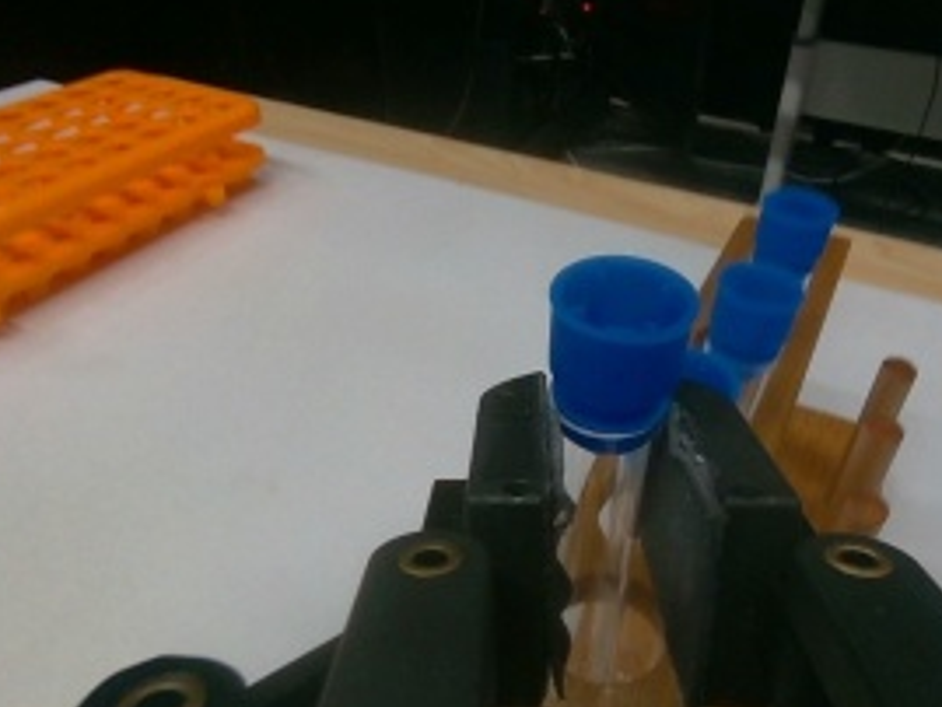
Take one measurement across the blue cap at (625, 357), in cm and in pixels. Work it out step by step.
True size ≈ 2.1 cm
Opposite edges: (625, 257), (625, 449)
Apparent size = 449 - 257 = 192 px
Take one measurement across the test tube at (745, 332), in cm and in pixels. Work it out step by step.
True size ≈ 1.3 cm
Opposite edges: (713, 319), (777, 346)
Apparent size = sqrt((777 - 713)^2 + (346 - 319)^2) = 69 px
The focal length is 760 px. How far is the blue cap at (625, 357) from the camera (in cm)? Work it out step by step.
Depth = focal length * true size / apparent size = 760 * 2.1 / 192 = 8.3 cm
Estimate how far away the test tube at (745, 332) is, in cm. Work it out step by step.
Depth = focal length * true size / apparent size = 760 * 1.3 / 69 = 14.3 cm
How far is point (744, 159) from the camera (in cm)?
199.9
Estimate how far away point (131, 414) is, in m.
0.30
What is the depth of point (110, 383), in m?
0.32
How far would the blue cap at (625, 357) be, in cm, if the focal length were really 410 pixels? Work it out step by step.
Depth = focal length * true size / apparent size = 410 * 2.1 / 192 = 4.5 cm
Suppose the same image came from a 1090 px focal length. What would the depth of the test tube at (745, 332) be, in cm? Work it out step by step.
Depth = focal length * true size / apparent size = 1090 * 1.3 / 69 = 20.5 cm
